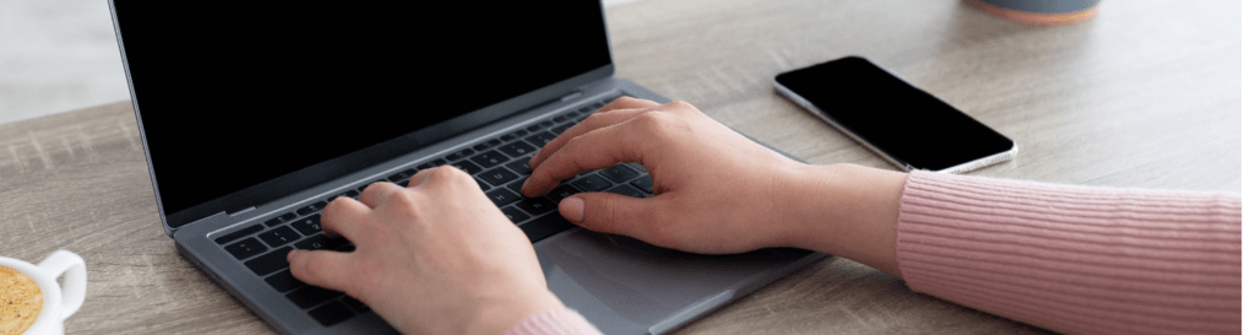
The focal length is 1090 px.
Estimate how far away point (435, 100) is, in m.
0.621
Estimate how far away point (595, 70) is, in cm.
69.2
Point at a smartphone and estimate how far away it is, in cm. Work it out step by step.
Position in the image: (894, 117)
Edge pixels: (781, 74), (1006, 160)
Span in pixels = sqrt((1006 - 781)^2 + (160 - 74)^2) = 241 px
Physical span ≈ 15.0 cm
Depth = focal length * physical span / span in pixels = 1090 * 15.0 / 241 = 67.8 cm
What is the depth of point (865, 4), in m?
0.897
